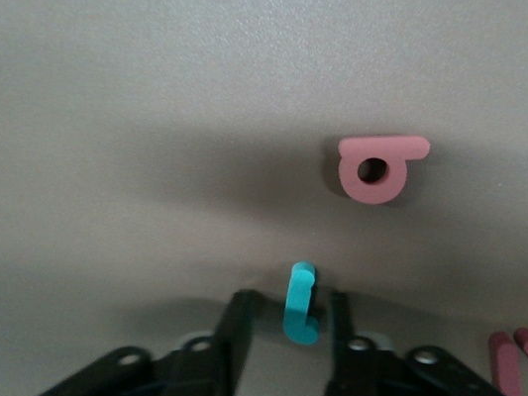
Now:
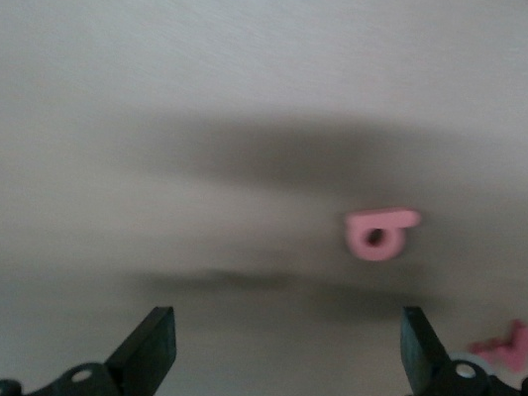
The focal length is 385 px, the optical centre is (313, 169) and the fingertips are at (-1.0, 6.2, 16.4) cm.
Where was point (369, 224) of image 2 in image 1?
[366, 153]
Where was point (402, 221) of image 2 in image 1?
[407, 150]
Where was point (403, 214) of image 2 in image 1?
[411, 140]
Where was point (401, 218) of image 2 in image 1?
[406, 146]
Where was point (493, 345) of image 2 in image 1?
[524, 338]
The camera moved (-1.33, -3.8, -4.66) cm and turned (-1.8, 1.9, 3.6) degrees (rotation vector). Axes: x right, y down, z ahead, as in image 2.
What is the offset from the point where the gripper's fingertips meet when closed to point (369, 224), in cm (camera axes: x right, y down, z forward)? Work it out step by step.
In image 1: (366, 153)
Lens distortion: small
Corrected for the turn = (366, 153) rotated by (1.8, -1.9, -3.6) degrees = (352, 138)
Disparity in y = 138 - 224 = -86 px
Pixels from centre = 138 - 169 = -31 px
Depth = (focal length * move down - pixels from centre * move ahead) / disparity = (385 * (-3.8) - (-31) * (-4.66)) / (-86) = (-1463 - 144.46) / (-86) = -1607.46 / (-86) = 18.7 cm
Right of the camera = (x - centre x) * depth / focal length = (369 - 313) * 18.7 / 385 = 2.7 cm
Down from the camera = (y - centre y) * depth / focal length = (224 - 169) * 18.7 / 385 = 2.7 cm
Offset = (right, down, depth) - fingertips = (2.7, 2.7, 18.7) - (-1.0, 6.2, 16.4) = (3.7, -3.5, 2.3) cm
Is that point where the fingertips would close? no
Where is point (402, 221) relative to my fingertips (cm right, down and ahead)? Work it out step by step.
In image 1: (407, 150)
Lens distortion: small
Corrected for the turn = (407, 150) rotated by (1.8, -1.9, -3.6) degrees = (392, 133)
Disparity in y = 133 - 221 = -88 px
Pixels from centre = 133 - 169 = -36 px
Depth = (focal length * move down - pixels from centre * move ahead) / disparity = (385 * (-3.8) - (-36) * (-4.66)) / (-88) = (-1463 - 167.76) / (-88) = -1630.76 / (-88) = 18.5 cm
Right of the camera = (x - centre x) * depth / focal length = (402 - 313) * 18.5 / 385 = 4.3 cm
Down from the camera = (y - centre y) * depth / focal length = (221 - 169) * 18.5 / 385 = 2.5 cm
Offset = (right, down, depth) - fingertips = (4.3, 2.5, 18.5) - (-1.0, 6.2, 16.4) = (5.3, -3.7, 2.1) cm
Is that point where the fingertips would close? no
